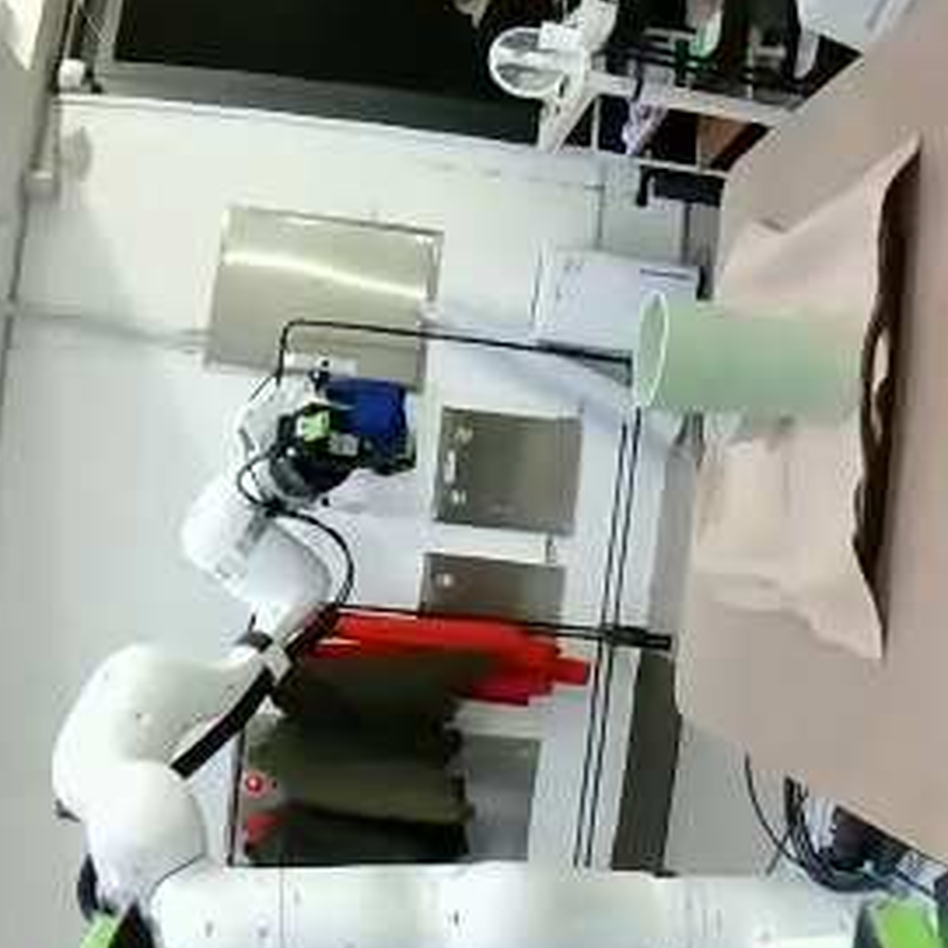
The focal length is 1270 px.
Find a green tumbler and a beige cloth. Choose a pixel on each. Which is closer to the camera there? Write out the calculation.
Green tumbler: pixel (725, 362), depth ~ 89.2 cm
Beige cloth: pixel (771, 536), depth ~ 105.7 cm
Depths: 89.2 < 105.7
Answer: green tumbler
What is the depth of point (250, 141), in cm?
450.8
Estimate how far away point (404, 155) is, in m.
4.56
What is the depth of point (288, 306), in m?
4.54
